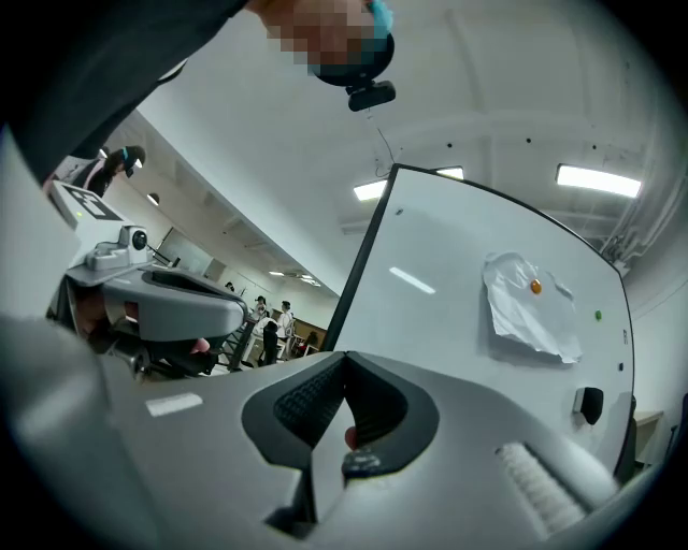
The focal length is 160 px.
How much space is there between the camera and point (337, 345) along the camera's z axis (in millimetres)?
222

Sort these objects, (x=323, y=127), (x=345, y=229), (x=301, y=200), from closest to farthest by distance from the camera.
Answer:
1. (x=323, y=127)
2. (x=301, y=200)
3. (x=345, y=229)

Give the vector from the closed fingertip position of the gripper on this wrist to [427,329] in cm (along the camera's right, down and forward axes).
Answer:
(12.8, 3.1, 11.1)

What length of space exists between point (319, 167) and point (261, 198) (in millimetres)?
1132

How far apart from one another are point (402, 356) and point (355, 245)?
3.98 m

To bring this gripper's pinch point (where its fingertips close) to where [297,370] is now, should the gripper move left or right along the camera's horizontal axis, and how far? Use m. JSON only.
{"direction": "left", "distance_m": 0.019}

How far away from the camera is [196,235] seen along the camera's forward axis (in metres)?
3.87

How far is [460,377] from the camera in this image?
0.585 ft

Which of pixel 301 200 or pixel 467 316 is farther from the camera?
pixel 301 200

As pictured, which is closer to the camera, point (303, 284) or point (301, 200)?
point (301, 200)

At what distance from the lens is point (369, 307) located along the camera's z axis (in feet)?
0.80

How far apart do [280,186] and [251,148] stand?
0.81 m

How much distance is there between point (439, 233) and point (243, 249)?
608.1 cm

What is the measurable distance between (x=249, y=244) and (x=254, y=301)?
1.97 m

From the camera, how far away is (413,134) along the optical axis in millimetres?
1611

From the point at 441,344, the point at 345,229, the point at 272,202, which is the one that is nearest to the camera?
the point at 441,344

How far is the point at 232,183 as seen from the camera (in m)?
1.98

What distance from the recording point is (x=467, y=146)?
1.43 meters

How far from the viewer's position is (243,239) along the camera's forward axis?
193.38 inches

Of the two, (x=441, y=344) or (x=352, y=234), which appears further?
(x=352, y=234)

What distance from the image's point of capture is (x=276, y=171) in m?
2.43

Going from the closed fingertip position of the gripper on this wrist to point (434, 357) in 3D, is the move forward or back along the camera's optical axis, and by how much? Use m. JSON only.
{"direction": "forward", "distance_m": 0.092}

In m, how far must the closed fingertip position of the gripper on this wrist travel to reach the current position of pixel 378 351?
0.13

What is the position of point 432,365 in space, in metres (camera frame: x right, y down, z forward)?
(0.123, 0.132, 0.193)

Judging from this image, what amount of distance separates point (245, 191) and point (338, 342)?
2.85 metres

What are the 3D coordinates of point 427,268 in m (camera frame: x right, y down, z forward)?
(0.141, -0.008, 0.262)

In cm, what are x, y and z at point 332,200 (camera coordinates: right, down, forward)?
(-26.3, -146.9, 312.0)
